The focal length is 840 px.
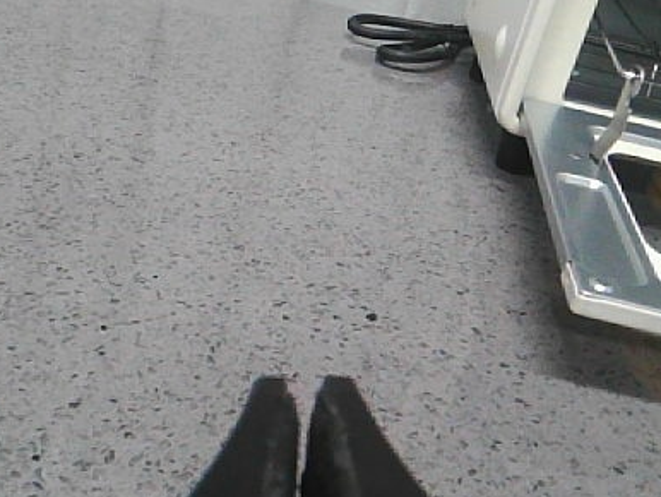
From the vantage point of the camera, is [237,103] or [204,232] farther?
[237,103]

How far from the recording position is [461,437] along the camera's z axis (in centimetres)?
24.1

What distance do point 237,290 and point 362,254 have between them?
5.8 cm

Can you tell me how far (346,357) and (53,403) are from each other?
8.7 centimetres

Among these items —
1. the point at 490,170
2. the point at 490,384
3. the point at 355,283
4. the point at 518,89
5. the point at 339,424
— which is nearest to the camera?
the point at 339,424

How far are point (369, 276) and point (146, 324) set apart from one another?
0.282 feet

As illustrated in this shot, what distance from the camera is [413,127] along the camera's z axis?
0.442 metres

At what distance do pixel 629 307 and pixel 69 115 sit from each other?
245mm

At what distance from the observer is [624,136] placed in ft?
1.213

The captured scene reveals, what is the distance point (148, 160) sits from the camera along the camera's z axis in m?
0.346

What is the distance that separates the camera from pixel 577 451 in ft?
0.807

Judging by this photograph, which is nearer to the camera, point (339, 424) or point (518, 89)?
point (339, 424)

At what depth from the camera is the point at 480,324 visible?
0.955ft

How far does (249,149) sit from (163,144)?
0.127ft

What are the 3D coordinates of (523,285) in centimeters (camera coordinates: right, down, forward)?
(7.2, 1.4, 32.1)

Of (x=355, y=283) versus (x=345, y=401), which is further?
(x=355, y=283)

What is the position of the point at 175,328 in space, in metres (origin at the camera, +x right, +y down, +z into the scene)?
(-0.047, 0.024, 0.255)

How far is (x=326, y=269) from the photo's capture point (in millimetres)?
302

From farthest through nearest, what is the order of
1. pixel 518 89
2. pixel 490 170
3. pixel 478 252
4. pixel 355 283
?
pixel 490 170 > pixel 518 89 > pixel 478 252 > pixel 355 283

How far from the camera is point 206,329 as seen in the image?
258 mm

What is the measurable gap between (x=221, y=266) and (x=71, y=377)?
0.245ft

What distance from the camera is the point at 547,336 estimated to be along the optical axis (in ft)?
0.962

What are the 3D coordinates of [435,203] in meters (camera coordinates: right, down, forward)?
(0.046, -0.020, 0.367)
